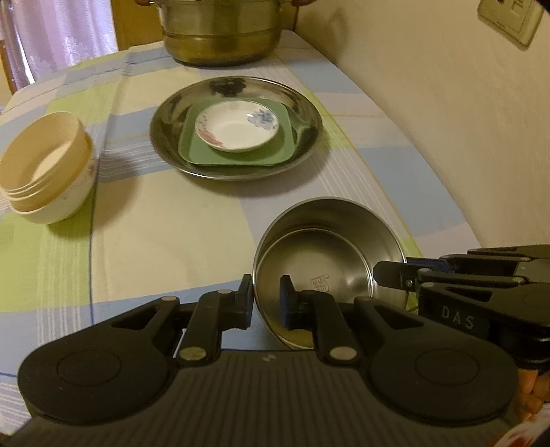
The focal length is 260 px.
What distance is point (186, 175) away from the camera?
28.3cm

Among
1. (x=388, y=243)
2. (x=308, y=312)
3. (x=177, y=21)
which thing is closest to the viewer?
(x=308, y=312)

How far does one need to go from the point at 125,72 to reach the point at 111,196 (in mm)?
349

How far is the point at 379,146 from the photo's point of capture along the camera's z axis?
0.345 meters

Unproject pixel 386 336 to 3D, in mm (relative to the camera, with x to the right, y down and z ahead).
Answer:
(34, 34, 63)

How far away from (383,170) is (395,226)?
0.089 meters

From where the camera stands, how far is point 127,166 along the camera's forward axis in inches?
11.15

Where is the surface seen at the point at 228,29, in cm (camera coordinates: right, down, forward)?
(-7.0, -33.0, 35.9)

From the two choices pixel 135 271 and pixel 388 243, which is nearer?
pixel 388 243

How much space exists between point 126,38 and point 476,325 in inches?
31.61

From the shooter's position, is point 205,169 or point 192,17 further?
point 192,17

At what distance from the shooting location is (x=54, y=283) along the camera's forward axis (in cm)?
19.4

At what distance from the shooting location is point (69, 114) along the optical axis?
199mm

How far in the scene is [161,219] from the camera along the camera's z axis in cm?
24.9

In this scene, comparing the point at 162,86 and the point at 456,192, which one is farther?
the point at 162,86

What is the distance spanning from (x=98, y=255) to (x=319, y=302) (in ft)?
0.755

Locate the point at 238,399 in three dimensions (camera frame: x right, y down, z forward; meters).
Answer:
(-0.006, 0.039, 0.044)

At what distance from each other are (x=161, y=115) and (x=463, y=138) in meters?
0.411

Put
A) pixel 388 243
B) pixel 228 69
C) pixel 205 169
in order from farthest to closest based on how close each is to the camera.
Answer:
pixel 228 69 > pixel 205 169 > pixel 388 243

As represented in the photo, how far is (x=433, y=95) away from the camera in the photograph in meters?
0.296

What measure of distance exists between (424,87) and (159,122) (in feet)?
1.279

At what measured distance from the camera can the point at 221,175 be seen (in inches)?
9.59

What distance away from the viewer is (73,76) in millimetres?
422
